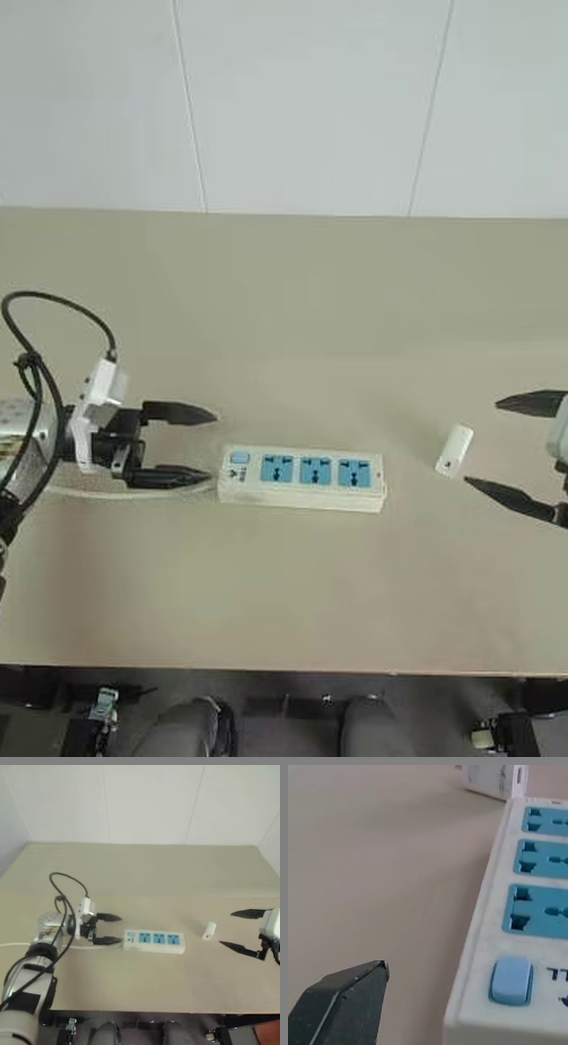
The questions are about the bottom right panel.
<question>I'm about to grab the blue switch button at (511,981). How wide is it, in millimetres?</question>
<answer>Around 12mm.</answer>
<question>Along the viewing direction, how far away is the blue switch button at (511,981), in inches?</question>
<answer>Around 5.3in.</answer>
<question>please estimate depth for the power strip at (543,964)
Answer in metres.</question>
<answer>Around 0.145m.</answer>
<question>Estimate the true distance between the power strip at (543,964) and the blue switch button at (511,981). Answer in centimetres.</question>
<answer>Around 1.6cm.</answer>
